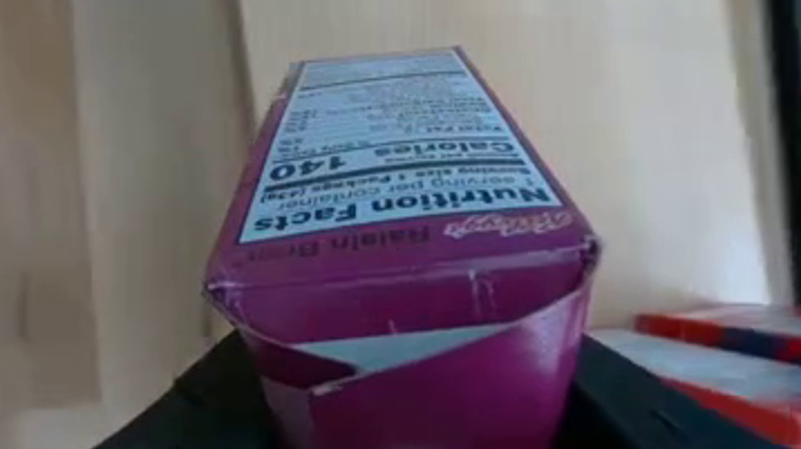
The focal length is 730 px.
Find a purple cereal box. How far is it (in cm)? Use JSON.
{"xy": [397, 280], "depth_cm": 6.4}
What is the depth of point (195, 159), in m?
0.280
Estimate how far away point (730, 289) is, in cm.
28.9
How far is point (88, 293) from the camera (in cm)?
26.7
